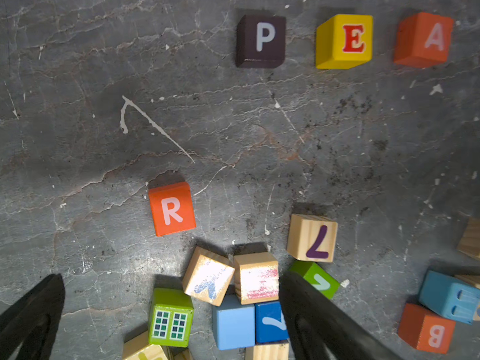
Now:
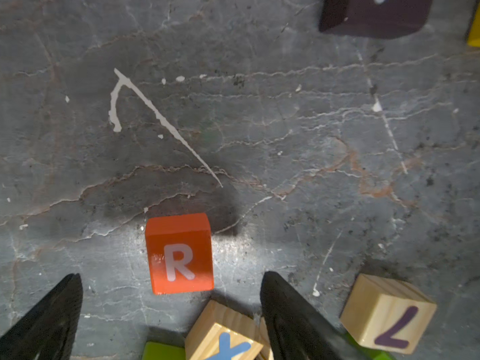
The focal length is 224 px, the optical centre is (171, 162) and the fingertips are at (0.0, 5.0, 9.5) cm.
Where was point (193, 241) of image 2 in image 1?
[179, 195]
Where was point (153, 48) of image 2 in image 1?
[144, 82]
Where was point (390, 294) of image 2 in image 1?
[308, 219]
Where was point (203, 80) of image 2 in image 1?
[175, 98]
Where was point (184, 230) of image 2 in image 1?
[173, 188]
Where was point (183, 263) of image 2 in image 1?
[174, 210]
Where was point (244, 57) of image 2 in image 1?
[197, 83]
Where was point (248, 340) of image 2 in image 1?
[224, 266]
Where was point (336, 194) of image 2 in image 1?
[265, 160]
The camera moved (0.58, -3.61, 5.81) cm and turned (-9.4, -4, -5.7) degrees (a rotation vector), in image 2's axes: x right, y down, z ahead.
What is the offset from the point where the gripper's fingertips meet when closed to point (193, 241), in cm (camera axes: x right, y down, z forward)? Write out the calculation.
In image 1: (179, 195)
Lens distortion: small
Corrected for the turn = (179, 195) rotated by (9.4, 4, 5.7) degrees = (193, 160)
Disparity in y = 160 − 241 = -81 px
Pixels from centre = 160 − 162 = -2 px
Depth = (focal length × move down − pixels from centre × move ahead) ÷ disparity = (224 × (-3.61) − (-2) × 5.81) ÷ (-81) = (-808.64 − (-11.62)) ÷ (-81) = -797.02 ÷ (-81) = 9.8 cm
Right of the camera ≈ 0.9 cm
Down from the camera ≈ 3.3 cm
From the fingertips = (right, down, depth) − fingertips = (0.9, 3.3, 9.8) − (0.0, 5.0, 9.5) = (0.9, -1.7, 0.3) cm
Between the fingers? maybe
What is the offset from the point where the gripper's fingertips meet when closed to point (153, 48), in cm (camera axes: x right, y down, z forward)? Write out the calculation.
In image 1: (144, 82)
Lens distortion: small
Corrected for the turn = (144, 82) rotated by (9.4, 4, 5.7) degrees = (169, 36)
Disparity in x = 169 − 153 = 16 px
Pixels from centre = 169 − 171 = -2 px
Depth = (focal length × move right − pixels from centre × move ahead) ÷ disparity = (224 × 0.58 − (-2) × 5.81) ÷ 16 = (129.92 − (-11.62)) ÷ 16 = 141.54 ÷ 16 = 8.8 cm
Right of the camera ≈ -0.7 cm
Down from the camera ≈ -4.2 cm
From the fingertips = (right, down, depth) − fingertips = (-0.7, -4.2, 8.8) − (0.0, 5.0, 9.5) = (-0.7, -9.2, -0.7) cm
Between the fingers? no
